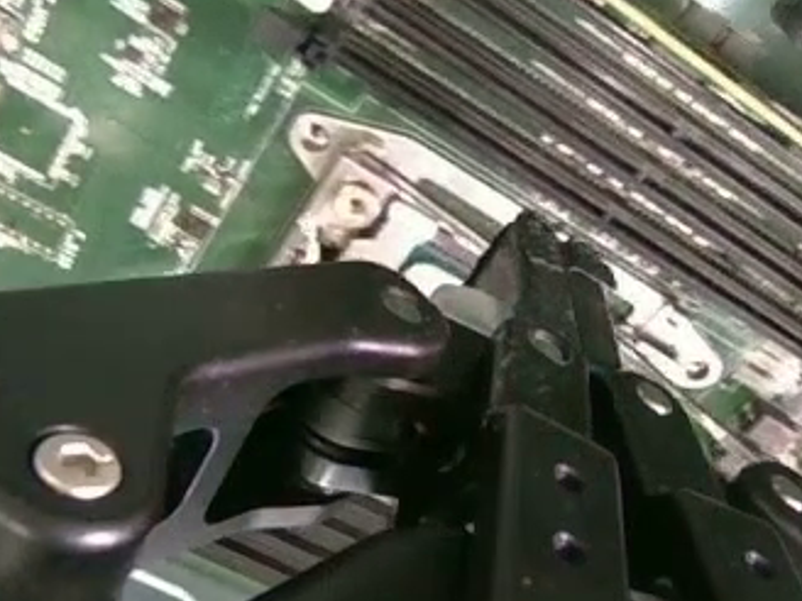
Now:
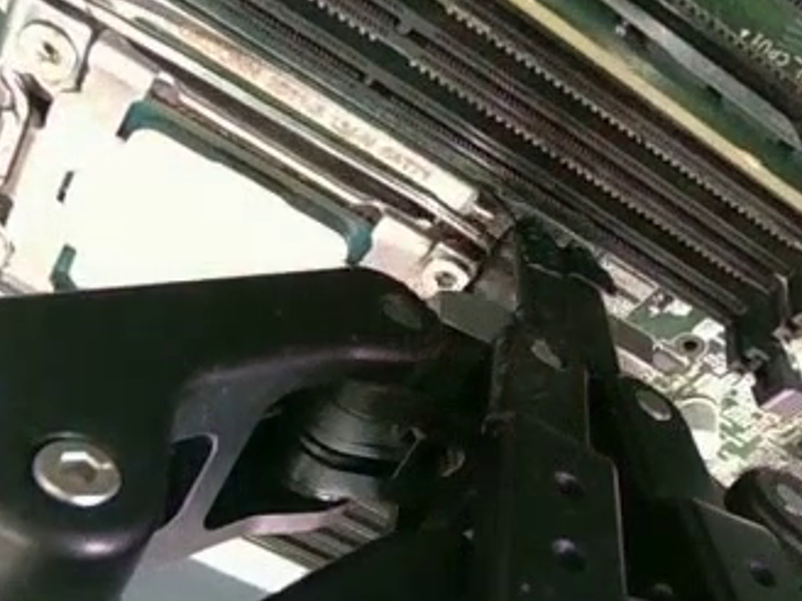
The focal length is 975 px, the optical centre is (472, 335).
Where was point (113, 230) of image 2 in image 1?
hidden
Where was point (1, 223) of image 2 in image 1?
hidden
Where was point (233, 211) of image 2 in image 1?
hidden
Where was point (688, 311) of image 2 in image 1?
out of view
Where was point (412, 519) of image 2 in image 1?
on the gripper
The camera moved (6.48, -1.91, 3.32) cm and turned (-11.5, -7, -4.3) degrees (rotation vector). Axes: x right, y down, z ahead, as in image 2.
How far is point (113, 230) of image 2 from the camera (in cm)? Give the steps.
Same point in image 1: hidden, so can't triangulate
Depth: about 16.2 cm
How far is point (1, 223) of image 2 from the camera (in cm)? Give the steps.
Same point in image 1: hidden, so can't triangulate
Depth: about 16.7 cm
